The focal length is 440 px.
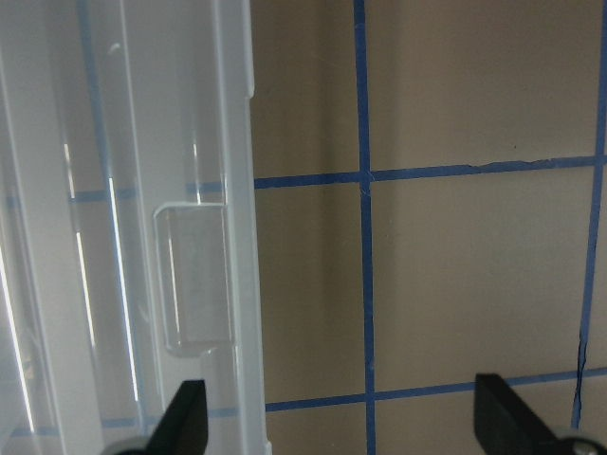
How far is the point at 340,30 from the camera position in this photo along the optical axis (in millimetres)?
396

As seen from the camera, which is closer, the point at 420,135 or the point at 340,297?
the point at 420,135

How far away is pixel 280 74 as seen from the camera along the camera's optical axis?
1.311 feet

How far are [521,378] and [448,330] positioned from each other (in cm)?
10.9

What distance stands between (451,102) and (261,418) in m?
0.324

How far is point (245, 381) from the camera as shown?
0.265 metres

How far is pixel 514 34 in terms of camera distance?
0.409m

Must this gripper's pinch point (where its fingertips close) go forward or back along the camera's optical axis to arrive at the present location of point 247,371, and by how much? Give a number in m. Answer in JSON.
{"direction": "forward", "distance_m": 0.102}

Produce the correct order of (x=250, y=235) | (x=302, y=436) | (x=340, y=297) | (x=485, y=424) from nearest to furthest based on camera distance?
(x=485, y=424), (x=250, y=235), (x=340, y=297), (x=302, y=436)

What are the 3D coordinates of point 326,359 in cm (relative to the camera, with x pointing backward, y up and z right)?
(-46.7, -14.0, 2.2)

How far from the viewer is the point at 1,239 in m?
0.406

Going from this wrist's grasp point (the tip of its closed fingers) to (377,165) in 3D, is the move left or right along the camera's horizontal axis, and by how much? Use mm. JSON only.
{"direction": "right", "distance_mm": 57}

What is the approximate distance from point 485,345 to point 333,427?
0.189 metres

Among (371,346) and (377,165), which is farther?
(371,346)

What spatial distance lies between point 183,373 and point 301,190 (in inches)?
8.90

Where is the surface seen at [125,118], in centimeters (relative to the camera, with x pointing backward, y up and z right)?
(-39.7, 9.8, -16.2)

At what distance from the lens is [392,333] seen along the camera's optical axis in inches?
18.40

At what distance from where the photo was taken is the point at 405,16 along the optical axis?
0.397m

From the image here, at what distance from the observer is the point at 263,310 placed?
449mm

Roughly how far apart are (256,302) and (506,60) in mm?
335

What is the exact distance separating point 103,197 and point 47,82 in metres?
0.109

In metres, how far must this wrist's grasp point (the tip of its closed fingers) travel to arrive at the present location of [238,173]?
0.133

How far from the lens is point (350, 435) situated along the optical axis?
49.1 cm

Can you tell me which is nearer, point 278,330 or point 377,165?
point 377,165

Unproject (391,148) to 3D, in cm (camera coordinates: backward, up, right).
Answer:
(-42.3, 7.6, 8.2)

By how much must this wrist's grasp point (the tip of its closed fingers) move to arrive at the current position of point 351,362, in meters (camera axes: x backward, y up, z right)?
(-0.311, -0.087, 0.037)

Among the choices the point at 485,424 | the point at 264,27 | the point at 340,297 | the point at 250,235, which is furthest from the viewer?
the point at 340,297
